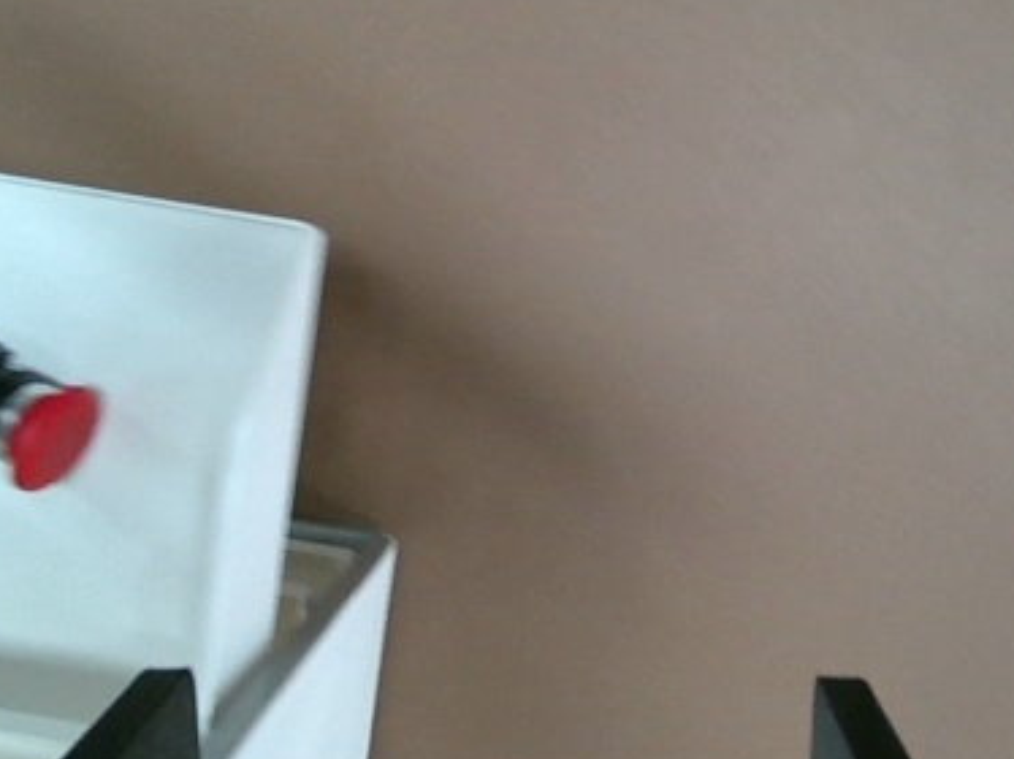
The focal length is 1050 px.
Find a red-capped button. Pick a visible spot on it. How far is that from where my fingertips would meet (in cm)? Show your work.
Where the fingertips would meet: pixel (515, 703), depth ~ 16.4 cm
Red-capped button: pixel (55, 426), depth ~ 34.5 cm
Forward = object depth - fingertip depth = 34.5 - 16.4 = 18.1 cm
Right of the fingertips ~ -16.4 cm
Down from the fingertips ~ -2.5 cm
Straight-line distance = sqrt(forward**2 + right**2 + down**2) = sqrt(18.1**2 + (-16.4)**2 + (-2.5)**2) = 24.6 cm
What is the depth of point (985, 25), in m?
0.469
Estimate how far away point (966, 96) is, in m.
0.473
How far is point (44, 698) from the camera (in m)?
0.379
